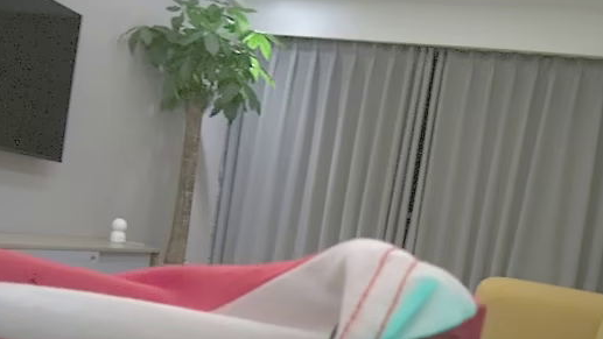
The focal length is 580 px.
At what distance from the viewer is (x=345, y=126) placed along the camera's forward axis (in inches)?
159.06

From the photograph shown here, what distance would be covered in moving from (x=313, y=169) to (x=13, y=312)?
3952 millimetres

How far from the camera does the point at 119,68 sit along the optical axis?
11.041 ft

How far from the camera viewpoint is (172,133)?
377.9 cm

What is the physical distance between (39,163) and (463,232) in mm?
2398

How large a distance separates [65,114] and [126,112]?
0.499m

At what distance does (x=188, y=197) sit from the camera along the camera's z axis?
3.629 m

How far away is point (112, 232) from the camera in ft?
10.856

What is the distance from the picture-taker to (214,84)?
361.4 centimetres

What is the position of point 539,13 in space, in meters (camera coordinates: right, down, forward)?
(1.457, -0.952, 3.615)

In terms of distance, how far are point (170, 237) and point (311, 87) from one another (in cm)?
143.0

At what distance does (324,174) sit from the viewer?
404.2 centimetres

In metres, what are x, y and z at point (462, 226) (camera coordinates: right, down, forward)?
(1.029, 0.356, 3.613)

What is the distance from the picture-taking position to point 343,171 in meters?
3.991

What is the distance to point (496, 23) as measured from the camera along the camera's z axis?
12.171ft

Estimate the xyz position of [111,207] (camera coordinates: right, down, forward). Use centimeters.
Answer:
(-104.4, 22.5, 334.1)

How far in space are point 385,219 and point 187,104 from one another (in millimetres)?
1426

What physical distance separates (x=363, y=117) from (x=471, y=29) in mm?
877
